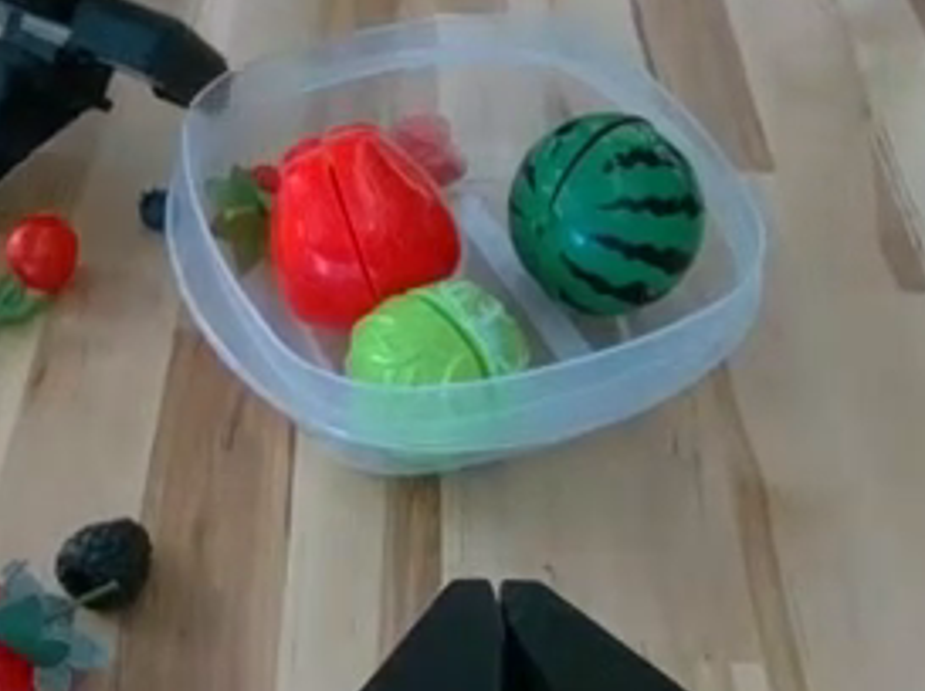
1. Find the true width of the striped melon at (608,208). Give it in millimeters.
about 61 mm
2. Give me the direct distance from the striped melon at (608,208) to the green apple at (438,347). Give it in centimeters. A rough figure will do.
about 7 cm
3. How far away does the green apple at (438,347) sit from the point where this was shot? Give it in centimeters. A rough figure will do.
about 30 cm
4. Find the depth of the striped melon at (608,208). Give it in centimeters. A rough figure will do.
about 32 cm
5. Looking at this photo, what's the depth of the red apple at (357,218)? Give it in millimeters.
about 329 mm
